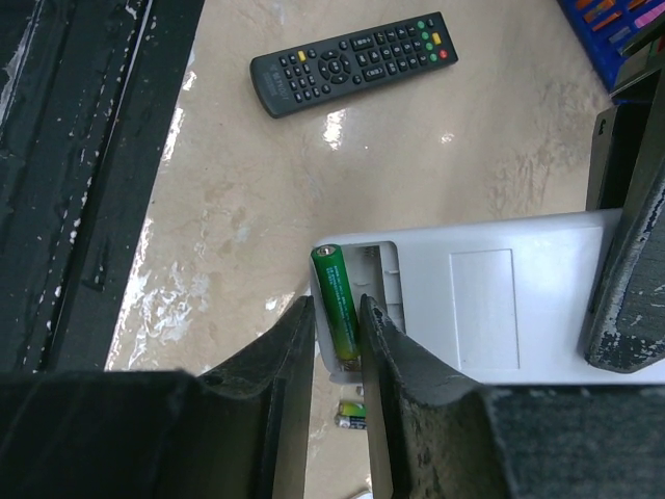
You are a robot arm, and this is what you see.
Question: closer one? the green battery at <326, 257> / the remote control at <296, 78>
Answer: The green battery

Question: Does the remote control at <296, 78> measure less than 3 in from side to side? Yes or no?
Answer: Yes

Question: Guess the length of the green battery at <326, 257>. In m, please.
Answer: Approximately 0.041 m

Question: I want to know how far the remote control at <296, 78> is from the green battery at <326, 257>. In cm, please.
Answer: Approximately 22.8 cm

